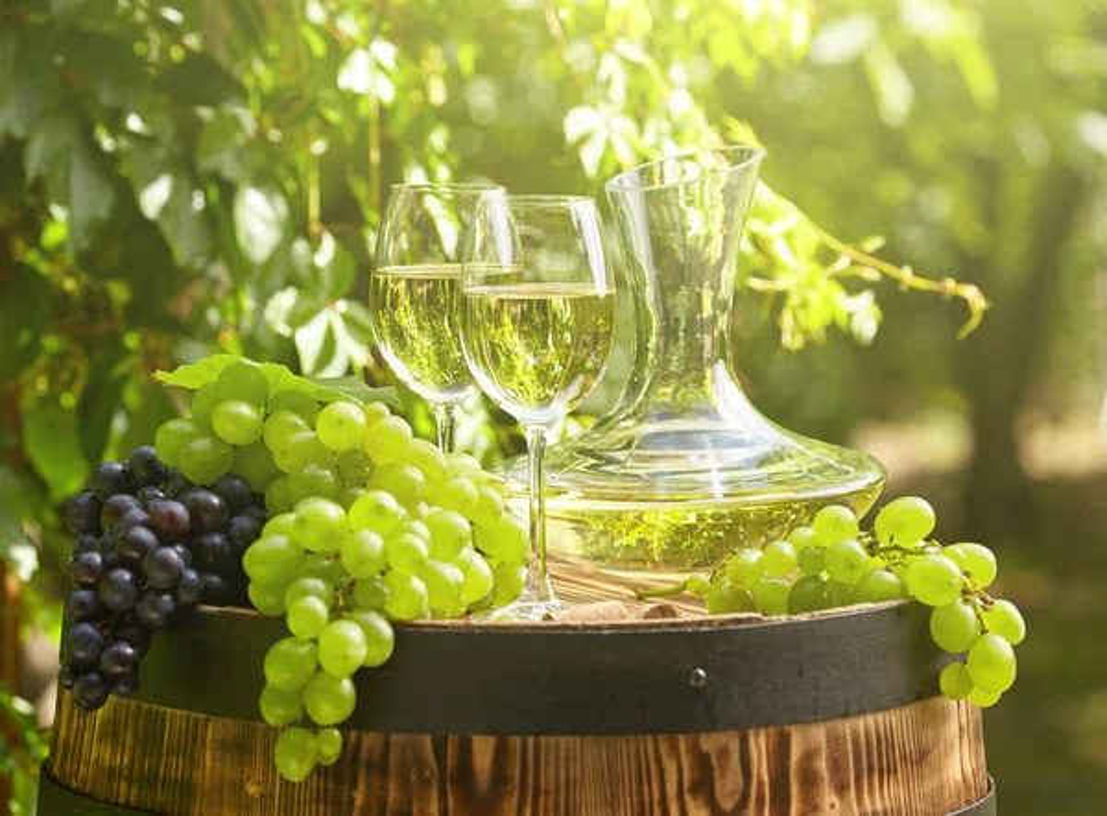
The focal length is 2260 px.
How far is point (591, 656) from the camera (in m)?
1.032
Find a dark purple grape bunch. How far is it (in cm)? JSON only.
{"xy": [146, 565], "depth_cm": 104.9}
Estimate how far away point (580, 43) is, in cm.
176.0
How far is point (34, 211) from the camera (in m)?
1.800
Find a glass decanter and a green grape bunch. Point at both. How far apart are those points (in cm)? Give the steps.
Glass decanter: at (685, 399), depth ≈ 136.2 cm
Green grape bunch: at (344, 538), depth ≈ 103.3 cm
Offset in the image plane ≈ 18.7 cm
Depth offset = 136.2 − 103.3 = 32.9 cm
Total distance = √(offset in the image plane² + depth offset²) = √(18.7² + 32.9²) = 37.8 cm
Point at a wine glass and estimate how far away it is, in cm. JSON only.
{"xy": [535, 333], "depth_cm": 110.6}
